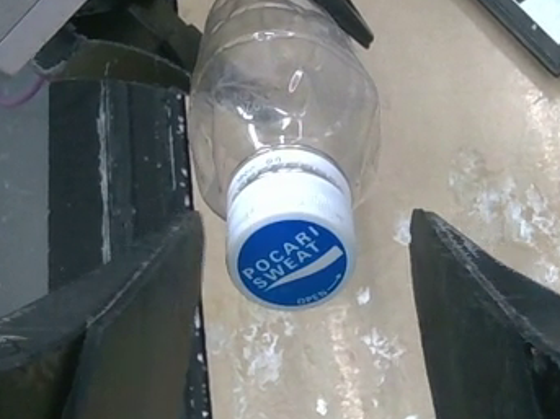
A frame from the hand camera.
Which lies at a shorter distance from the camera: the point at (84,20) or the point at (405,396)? The point at (84,20).
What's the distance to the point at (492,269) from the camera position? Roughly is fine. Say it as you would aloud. Four inches.
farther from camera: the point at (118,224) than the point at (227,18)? Yes.
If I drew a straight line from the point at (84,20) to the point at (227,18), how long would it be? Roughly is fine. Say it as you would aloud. Two inches.
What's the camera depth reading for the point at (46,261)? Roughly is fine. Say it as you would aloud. Eighteen inches.
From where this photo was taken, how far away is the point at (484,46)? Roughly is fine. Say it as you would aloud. Sixteen inches.
